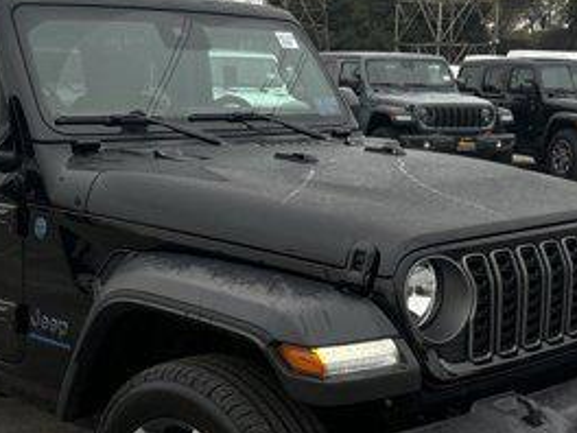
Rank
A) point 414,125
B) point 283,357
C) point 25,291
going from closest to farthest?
point 283,357 < point 25,291 < point 414,125

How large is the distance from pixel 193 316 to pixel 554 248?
110 centimetres

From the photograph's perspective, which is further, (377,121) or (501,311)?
(377,121)

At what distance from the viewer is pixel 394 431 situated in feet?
9.20

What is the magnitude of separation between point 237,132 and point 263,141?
4.2 inches

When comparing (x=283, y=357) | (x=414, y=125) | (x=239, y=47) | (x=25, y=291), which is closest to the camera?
(x=283, y=357)

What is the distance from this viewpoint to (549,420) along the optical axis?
2793 millimetres

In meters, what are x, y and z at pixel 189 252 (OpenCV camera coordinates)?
(-0.29, 0.10, 3.05)

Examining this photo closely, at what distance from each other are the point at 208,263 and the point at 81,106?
983mm

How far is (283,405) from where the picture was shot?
2749 mm

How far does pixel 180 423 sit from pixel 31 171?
1.10 metres

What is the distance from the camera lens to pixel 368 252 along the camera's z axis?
272 centimetres

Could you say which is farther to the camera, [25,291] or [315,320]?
[25,291]

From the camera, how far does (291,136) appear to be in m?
4.12

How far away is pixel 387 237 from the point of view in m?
2.74

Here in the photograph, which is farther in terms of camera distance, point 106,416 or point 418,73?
point 418,73

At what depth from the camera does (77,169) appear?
3412 mm

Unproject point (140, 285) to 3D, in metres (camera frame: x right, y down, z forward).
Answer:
(-0.42, 0.19, 2.96)

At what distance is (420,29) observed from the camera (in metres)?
70.3

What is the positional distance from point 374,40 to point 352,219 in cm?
6797

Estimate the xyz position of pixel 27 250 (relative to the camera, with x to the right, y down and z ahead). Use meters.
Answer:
(-0.87, 0.11, 3.52)

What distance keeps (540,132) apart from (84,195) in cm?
1525

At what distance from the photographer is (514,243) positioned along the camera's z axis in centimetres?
301
